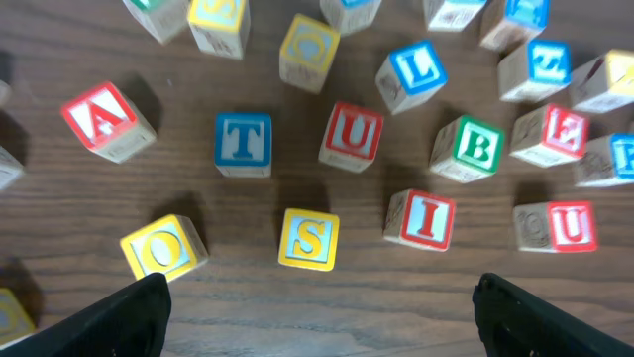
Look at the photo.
How far are the pincers' tips from the yellow cube at (163,248)? (Unit: centimeters)
roughly 10.4 cm
The red-edged cube at (421,212): nearer than 21 cm to the end effector's fingertips? True or false?
true
What's the horizontal offset of the block at (311,227) from the tool tip in this view? (Unit: centimeters)
Just about 0.3 cm to the left.
What's the approach distance from the fingertips to the block at (311,227)? (Unit: centimeters)
7.5 cm in the pointing direction.
